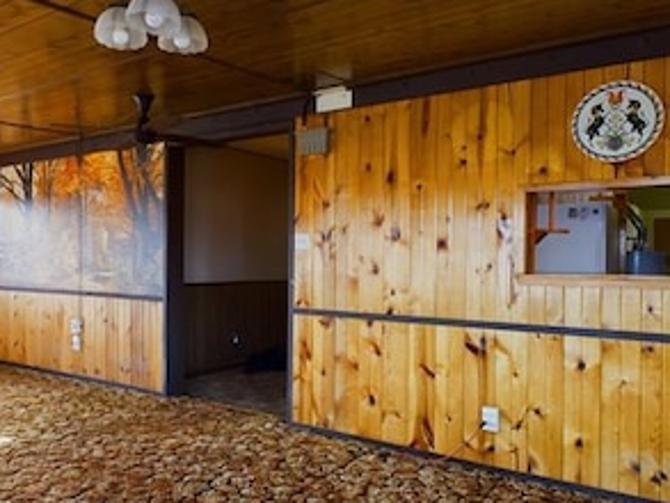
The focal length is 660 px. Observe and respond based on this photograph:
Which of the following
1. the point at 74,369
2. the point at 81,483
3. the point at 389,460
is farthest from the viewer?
the point at 74,369

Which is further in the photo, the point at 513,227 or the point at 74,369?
the point at 74,369

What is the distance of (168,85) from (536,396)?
2983mm

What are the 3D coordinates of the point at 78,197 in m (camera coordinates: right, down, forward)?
(-2.51, -0.52, 6.24)

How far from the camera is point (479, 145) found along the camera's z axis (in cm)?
396

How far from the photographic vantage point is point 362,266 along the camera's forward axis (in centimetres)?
444

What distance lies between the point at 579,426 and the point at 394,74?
2.30m

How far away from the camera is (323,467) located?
3.84 m

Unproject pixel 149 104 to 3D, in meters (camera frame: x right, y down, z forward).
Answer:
(-1.38, -1.08, 4.78)

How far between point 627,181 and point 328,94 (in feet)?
6.42

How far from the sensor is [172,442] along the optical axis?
4.22 metres

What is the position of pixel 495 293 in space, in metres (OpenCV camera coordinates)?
(0.90, 0.25, 3.91)

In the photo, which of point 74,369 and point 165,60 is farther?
point 74,369

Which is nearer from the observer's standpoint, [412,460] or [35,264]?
[412,460]

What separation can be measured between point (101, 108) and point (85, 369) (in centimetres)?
259

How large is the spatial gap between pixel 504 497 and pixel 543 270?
1.27 metres

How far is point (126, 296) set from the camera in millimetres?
5850

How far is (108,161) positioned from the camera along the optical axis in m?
6.01

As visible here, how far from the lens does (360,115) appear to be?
4.44 m

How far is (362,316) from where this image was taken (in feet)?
14.5

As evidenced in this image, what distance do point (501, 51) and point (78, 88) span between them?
2.70 metres

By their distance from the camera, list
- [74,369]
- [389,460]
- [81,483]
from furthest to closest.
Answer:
[74,369], [389,460], [81,483]

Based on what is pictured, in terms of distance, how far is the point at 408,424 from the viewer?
13.8 feet
